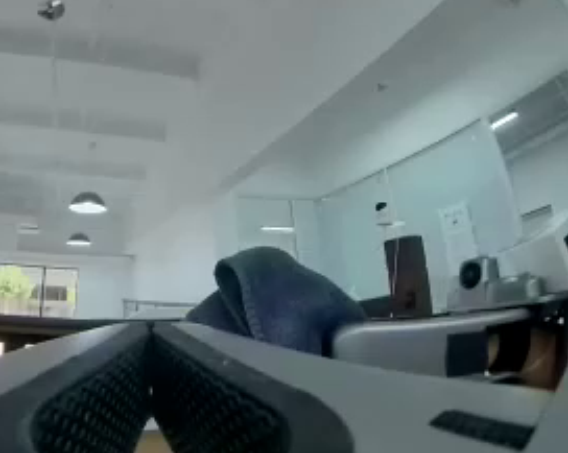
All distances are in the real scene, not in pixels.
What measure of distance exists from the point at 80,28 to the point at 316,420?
4277mm

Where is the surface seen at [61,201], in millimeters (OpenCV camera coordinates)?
(-4640, -428, 5576)

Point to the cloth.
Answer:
(282, 293)

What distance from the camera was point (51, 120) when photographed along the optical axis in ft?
13.120

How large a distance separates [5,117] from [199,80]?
10.921 ft

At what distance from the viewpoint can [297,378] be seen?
8.0 cm

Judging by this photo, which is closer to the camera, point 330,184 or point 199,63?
point 199,63

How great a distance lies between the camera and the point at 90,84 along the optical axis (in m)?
3.671

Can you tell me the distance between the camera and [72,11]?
2487 millimetres

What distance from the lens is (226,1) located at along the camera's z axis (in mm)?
3078

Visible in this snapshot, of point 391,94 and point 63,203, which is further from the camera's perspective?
point 63,203

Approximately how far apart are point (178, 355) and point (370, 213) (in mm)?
5509

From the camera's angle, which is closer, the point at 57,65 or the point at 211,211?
the point at 57,65

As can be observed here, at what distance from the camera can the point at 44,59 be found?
9.565 feet

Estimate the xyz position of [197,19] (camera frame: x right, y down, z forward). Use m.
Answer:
(-0.871, -2.488, 3.245)

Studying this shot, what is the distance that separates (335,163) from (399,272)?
371.7 centimetres

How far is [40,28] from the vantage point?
249.1 centimetres

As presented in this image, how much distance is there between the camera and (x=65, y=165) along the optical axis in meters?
4.979
